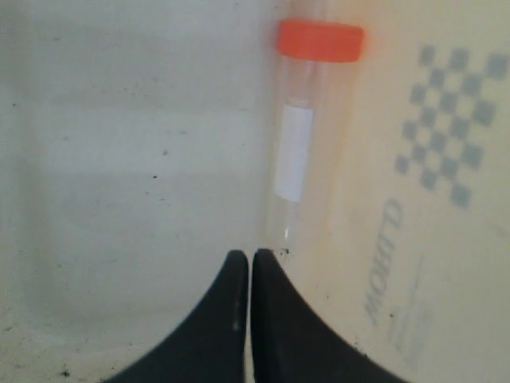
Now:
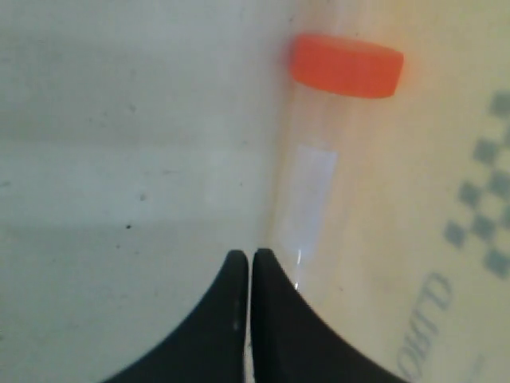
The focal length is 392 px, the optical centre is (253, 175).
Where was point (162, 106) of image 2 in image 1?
[177, 79]
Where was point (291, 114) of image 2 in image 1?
[280, 84]
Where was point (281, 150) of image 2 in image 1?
[274, 115]
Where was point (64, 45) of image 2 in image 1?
[105, 33]
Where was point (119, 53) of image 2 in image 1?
[144, 38]
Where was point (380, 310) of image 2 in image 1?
[357, 242]
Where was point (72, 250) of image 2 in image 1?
[112, 194]
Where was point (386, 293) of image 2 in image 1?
[360, 226]
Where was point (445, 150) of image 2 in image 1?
[393, 99]
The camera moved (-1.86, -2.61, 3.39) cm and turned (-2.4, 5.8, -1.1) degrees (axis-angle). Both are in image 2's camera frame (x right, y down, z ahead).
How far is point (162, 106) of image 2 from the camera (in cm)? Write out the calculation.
Match in image 1: (177, 79)
Lens distortion: small
With the camera's turn undone = (177, 79) rotated by (2.4, -5.8, 1.1) degrees = (136, 57)
Parallax in y = 57 − 106 = -49 px
Pixels from centre = 57 − 175 = -118 px
Depth = (focal length × move down − pixels from centre × move ahead) ÷ parallax = (392 × (-2.61) − (-118) × 3.39) ÷ (-49) = (-1023.12 − (-400.02)) ÷ (-49) = -623.1 ÷ (-49) = 12.7 cm
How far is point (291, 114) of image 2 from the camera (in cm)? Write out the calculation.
Match in image 1: (280, 84)
Lens distortion: small
With the camera's turn undone = (280, 84) rotated by (2.4, -5.8, 1.1) degrees = (242, 67)
Parallax in x = 242 − 291 = -49 px
Pixels from centre = 242 − 253 = -11 px
Depth = (focal length × move right − pixels from centre × move ahead) ÷ parallax = (392 × (-1.86) − (-11) × 3.39) ÷ (-49) = (-729.12 − (-37.29)) ÷ (-49) = -691.83 ÷ (-49) = 14.1 cm
